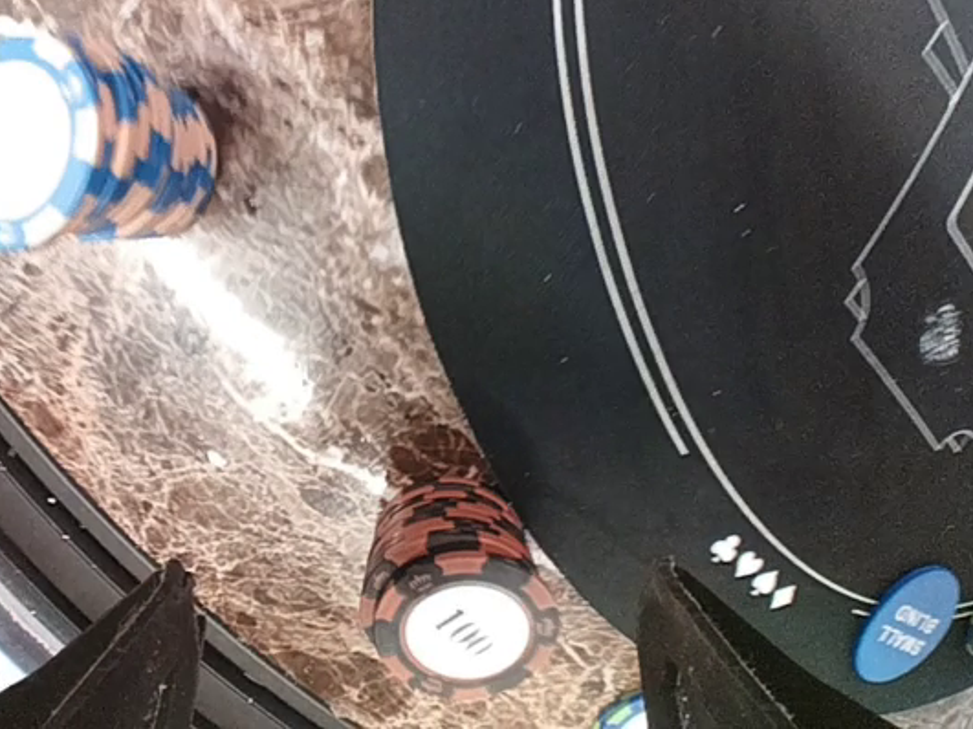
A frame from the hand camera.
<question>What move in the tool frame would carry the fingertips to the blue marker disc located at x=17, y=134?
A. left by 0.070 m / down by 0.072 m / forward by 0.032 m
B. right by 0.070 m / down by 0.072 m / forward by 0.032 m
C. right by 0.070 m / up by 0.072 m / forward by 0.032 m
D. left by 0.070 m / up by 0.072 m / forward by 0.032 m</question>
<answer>D</answer>
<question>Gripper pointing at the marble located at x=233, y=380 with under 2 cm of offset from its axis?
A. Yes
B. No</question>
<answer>B</answer>
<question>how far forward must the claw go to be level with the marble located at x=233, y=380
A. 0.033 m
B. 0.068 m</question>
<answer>B</answer>
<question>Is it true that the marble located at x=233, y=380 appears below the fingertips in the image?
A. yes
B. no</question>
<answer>B</answer>
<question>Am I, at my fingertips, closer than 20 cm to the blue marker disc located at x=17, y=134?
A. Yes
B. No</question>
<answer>A</answer>
